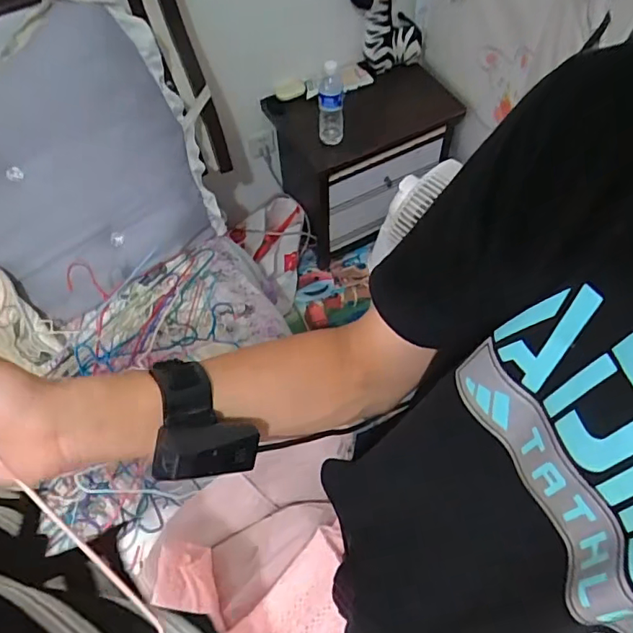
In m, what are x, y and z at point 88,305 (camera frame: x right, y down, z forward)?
(-0.497, -0.024, 1.154)

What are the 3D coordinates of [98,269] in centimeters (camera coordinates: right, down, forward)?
(-47.1, -10.2, 114.4)

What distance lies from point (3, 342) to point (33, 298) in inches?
4.86

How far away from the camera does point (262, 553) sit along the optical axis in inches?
31.15

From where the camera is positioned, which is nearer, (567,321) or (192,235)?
(567,321)

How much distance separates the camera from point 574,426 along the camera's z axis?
251mm

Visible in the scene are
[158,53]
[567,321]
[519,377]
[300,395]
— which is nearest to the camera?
[567,321]

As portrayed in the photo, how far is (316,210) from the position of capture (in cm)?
161.9

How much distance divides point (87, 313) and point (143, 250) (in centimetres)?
18.3

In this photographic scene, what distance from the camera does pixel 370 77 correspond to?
149.2cm

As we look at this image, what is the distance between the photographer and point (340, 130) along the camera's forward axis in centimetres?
139.3

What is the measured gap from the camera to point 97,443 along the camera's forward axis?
1.107ft

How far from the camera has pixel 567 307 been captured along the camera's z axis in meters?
0.245

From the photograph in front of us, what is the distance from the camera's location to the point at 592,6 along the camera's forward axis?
0.892 m

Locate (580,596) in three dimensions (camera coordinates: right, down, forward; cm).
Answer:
(12.1, 12.8, 24.2)

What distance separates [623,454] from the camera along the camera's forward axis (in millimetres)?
232

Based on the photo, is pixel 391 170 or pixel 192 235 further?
pixel 391 170

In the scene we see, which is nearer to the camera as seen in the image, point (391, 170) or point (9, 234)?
point (9, 234)

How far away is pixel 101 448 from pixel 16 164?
921 mm

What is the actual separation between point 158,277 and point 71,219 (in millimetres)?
241

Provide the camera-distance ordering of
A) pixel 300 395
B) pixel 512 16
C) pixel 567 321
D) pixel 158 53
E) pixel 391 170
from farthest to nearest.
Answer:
1. pixel 391 170
2. pixel 512 16
3. pixel 158 53
4. pixel 300 395
5. pixel 567 321

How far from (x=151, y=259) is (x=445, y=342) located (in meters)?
0.949

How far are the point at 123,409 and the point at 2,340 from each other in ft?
2.750
